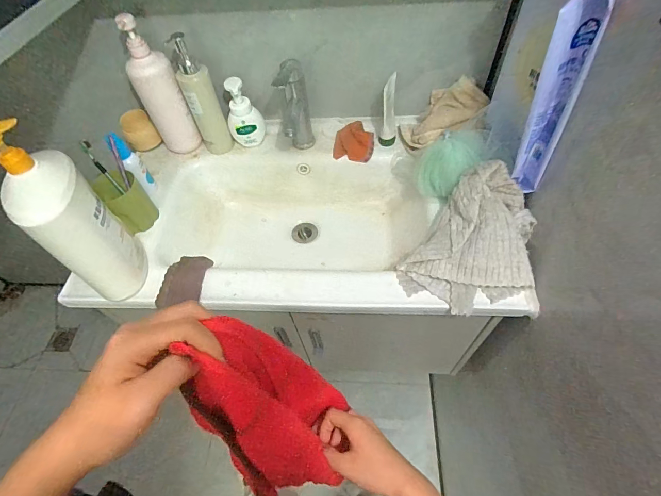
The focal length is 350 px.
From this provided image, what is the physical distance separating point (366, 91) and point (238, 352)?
691mm

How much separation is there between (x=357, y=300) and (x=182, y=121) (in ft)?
1.784

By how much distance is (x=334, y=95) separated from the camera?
2.589 feet

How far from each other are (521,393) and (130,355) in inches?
24.75

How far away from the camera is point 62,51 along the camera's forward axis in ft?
2.441

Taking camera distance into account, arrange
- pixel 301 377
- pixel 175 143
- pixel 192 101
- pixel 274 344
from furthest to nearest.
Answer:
pixel 175 143, pixel 192 101, pixel 301 377, pixel 274 344

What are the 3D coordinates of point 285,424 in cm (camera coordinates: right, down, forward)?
(-4.2, 16.3, 32.4)

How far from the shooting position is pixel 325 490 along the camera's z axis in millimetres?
1042

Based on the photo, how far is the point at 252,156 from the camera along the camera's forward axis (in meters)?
0.832

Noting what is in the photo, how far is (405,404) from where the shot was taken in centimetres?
124.5

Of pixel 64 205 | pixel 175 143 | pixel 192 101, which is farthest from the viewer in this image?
pixel 175 143

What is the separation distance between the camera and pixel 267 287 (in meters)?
0.608

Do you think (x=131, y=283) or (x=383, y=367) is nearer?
(x=131, y=283)

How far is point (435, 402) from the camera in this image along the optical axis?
1.204 meters

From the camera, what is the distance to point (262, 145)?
2.697 feet

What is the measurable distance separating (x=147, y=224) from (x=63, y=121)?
394 millimetres

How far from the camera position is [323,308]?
0.605 meters

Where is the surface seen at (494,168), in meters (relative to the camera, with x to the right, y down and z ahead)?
(0.257, -0.125, 0.553)

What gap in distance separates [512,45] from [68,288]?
865 mm

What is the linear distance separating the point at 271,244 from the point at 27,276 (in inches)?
17.32

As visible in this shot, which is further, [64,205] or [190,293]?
[190,293]

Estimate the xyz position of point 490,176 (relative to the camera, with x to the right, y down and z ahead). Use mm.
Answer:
(253, -114, 559)
